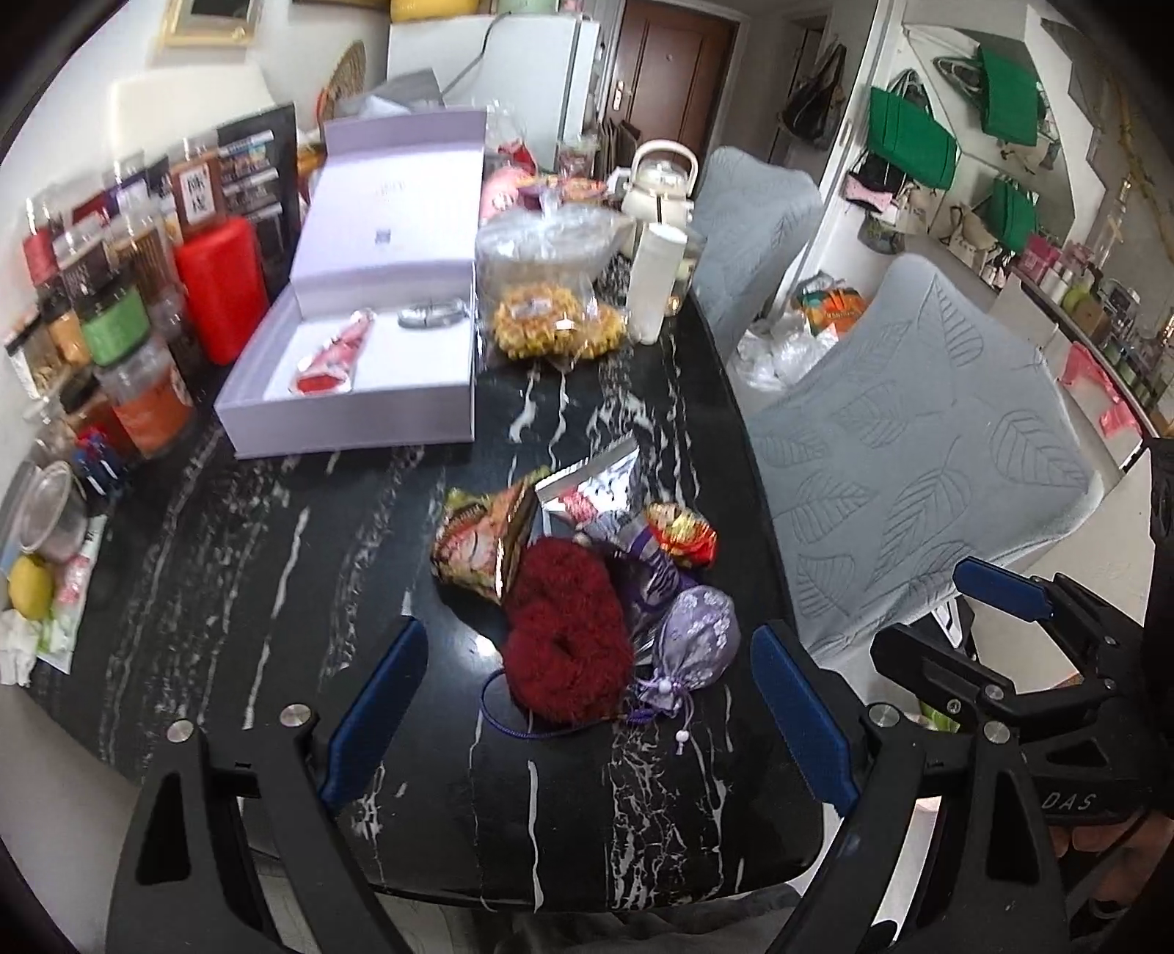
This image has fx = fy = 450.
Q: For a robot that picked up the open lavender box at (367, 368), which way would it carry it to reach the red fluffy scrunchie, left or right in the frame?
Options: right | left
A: right
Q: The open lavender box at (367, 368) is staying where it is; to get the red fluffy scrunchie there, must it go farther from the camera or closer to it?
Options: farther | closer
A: farther
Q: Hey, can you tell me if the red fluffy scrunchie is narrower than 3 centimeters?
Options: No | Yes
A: No
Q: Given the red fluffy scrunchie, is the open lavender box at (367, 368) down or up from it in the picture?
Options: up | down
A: up
